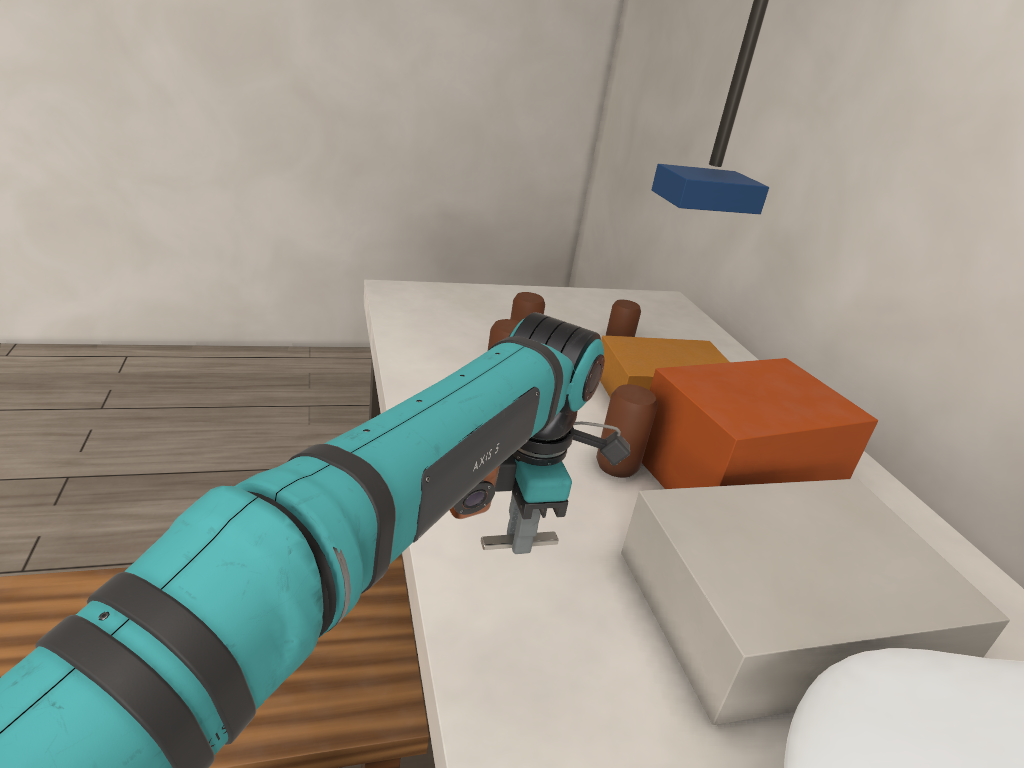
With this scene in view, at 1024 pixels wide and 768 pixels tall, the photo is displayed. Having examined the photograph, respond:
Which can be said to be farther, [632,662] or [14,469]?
[14,469]

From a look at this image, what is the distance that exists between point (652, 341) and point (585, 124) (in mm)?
1844

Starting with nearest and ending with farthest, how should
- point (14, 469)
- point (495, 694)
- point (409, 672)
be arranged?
point (495, 694) < point (409, 672) < point (14, 469)

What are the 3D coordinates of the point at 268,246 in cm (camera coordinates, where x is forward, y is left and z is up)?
(291.7, 105.8, 59.7)

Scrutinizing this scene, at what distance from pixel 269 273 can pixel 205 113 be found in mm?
682

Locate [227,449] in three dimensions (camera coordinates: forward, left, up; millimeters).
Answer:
(2442, 1035, -238)

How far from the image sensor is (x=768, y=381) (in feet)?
3.856

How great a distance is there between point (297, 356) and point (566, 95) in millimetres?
1674

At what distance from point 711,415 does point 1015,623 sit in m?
0.534

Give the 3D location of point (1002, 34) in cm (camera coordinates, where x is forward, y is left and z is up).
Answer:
(124.7, -91.1, 64.9)

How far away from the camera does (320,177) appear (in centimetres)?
282.5

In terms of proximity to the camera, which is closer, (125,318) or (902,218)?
(902,218)

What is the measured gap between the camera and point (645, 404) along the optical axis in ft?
3.622

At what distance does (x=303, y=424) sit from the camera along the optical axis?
2.643m

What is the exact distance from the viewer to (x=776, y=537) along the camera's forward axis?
899 mm

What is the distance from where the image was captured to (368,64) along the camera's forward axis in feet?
8.712

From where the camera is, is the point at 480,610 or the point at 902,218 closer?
the point at 480,610

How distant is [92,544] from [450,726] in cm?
170.6

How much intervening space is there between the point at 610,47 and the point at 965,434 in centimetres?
221.1

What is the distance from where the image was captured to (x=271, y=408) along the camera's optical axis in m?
2.709

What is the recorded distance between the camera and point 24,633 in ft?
3.816

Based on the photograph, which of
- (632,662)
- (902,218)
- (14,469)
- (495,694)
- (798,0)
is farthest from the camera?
(14,469)

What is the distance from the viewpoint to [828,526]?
936mm
